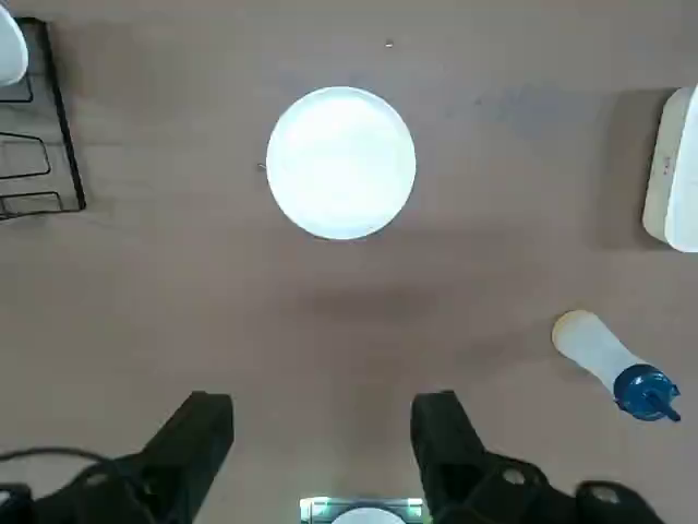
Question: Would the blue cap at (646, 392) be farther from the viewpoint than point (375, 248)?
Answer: no

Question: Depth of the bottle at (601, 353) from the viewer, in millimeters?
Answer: 494

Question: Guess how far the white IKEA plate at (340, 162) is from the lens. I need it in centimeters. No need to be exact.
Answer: 53

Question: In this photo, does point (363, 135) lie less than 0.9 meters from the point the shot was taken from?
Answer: yes

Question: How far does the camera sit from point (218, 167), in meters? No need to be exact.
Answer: 0.54

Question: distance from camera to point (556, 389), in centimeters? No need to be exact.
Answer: 62

